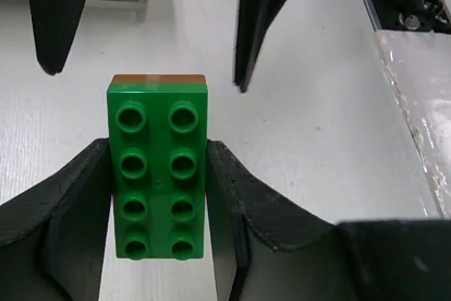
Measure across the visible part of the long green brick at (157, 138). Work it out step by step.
Real size ≈ 6.7 cm
Opposite edges: (157, 75), (157, 257)
Size in the image = 257 − 75 = 182 px
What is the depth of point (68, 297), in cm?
8.7
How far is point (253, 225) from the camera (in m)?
0.07
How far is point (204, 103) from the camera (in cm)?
13.5
